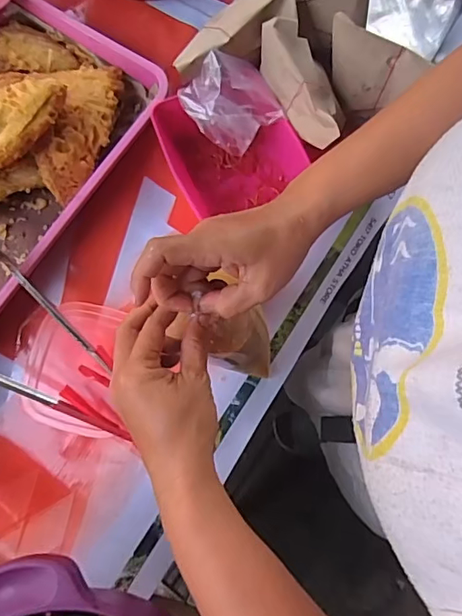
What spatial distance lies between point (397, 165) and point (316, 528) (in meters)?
1.177

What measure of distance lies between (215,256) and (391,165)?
0.445 feet

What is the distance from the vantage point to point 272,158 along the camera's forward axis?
528 millimetres

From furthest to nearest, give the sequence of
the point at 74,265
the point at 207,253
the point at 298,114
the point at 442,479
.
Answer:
the point at 74,265 → the point at 298,114 → the point at 207,253 → the point at 442,479

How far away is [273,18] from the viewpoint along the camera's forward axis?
0.443m

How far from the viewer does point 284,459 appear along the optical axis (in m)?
1.214

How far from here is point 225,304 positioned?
0.341 meters

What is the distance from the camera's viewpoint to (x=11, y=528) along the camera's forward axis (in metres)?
0.480

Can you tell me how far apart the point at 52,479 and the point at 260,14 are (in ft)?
1.571

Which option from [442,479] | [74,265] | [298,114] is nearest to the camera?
[442,479]

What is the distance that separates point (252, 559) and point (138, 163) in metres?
0.391

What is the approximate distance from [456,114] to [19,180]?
402 millimetres

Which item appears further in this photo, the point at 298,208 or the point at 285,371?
the point at 285,371

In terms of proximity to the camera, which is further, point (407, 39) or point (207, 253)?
point (407, 39)

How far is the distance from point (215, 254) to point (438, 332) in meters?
0.146

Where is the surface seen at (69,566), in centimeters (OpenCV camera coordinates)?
(-10.9, 16.9, 37.2)

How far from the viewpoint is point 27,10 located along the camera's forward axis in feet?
1.731

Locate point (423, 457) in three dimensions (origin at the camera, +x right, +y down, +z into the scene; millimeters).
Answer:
(85, 62, 230)

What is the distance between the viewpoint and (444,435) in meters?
0.218

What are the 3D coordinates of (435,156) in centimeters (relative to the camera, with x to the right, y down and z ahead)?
(11.3, -8.6, 26.5)

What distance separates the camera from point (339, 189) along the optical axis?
338mm

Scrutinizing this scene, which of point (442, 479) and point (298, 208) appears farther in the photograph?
point (298, 208)

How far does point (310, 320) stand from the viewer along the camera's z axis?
1.684 ft
